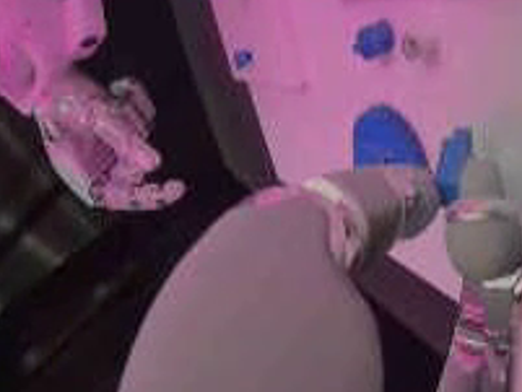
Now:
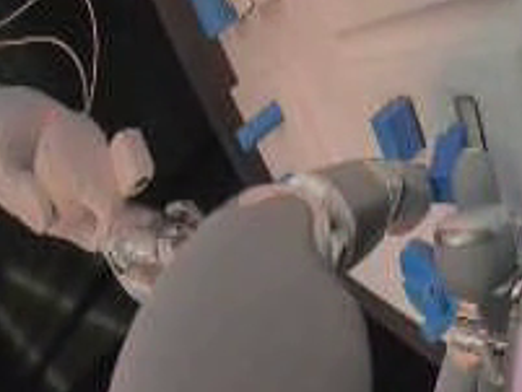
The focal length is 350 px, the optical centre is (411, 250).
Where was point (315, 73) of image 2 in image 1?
out of view
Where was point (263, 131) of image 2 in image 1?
out of view
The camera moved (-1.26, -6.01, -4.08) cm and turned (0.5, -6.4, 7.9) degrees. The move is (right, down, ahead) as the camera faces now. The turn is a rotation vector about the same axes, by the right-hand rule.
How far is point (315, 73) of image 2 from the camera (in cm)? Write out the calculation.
Same point in image 1: out of view, so can't triangulate
Estimated depth ≈ 21.0 cm
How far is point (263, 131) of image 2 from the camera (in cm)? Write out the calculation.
Same point in image 1: out of view, so can't triangulate
Estimated depth ≈ 25.0 cm
